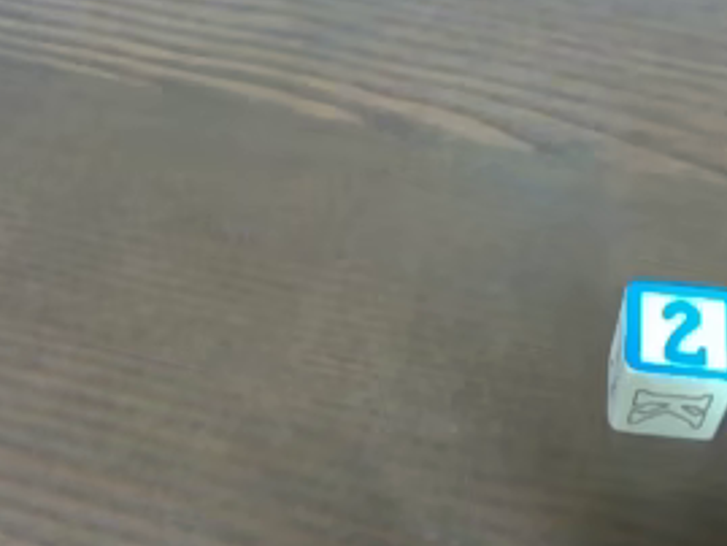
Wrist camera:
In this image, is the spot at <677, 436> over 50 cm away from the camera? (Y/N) N.
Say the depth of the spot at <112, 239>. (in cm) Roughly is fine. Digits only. 29
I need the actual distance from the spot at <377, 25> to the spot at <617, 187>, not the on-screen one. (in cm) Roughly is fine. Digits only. 12
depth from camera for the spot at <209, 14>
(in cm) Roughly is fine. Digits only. 37
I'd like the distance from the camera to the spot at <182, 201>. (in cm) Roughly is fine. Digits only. 30
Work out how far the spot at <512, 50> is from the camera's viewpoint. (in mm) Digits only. 343
